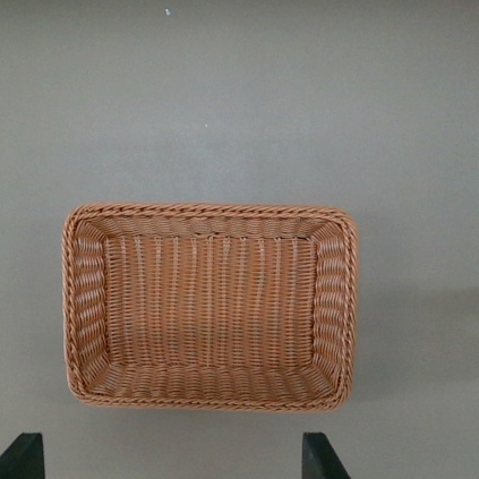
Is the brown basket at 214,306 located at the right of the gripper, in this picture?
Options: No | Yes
Yes
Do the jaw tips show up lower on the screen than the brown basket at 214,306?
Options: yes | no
yes
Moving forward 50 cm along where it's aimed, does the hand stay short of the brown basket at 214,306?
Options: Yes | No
No
